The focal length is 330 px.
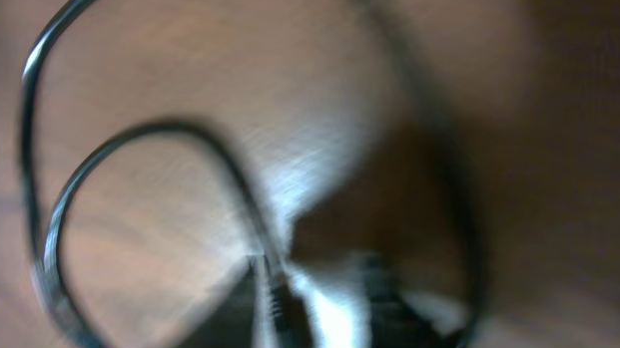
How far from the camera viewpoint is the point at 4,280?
161 millimetres

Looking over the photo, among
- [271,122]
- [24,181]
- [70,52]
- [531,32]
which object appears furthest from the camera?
[24,181]

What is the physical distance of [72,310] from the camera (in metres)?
0.15

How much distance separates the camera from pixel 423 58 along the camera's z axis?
0.09m

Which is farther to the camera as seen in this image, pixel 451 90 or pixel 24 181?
pixel 24 181

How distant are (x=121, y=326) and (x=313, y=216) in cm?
10.6

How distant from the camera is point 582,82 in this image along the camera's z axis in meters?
0.08

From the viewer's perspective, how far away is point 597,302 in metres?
0.08

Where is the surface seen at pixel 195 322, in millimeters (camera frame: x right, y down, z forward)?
(-45, 59, 127)

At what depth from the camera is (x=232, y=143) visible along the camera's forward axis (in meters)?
0.11

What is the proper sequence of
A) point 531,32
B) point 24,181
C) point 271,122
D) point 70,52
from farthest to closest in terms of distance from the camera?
1. point 24,181
2. point 70,52
3. point 271,122
4. point 531,32

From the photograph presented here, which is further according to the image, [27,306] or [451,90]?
[27,306]

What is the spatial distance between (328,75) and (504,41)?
0.150 feet

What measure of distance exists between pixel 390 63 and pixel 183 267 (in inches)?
4.08

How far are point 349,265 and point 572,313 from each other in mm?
60

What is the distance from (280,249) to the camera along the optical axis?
11.0 centimetres

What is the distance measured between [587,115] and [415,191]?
1.73 inches

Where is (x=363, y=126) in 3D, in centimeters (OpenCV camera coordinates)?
(1.6, -1.4, 9.5)

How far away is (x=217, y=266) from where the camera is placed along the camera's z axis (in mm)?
119

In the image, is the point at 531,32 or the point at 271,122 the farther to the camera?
the point at 271,122

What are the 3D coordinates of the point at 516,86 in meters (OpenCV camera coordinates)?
(0.052, -0.022, 0.082)

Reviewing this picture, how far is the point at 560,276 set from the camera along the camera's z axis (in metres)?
0.09

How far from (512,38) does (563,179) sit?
0.124ft
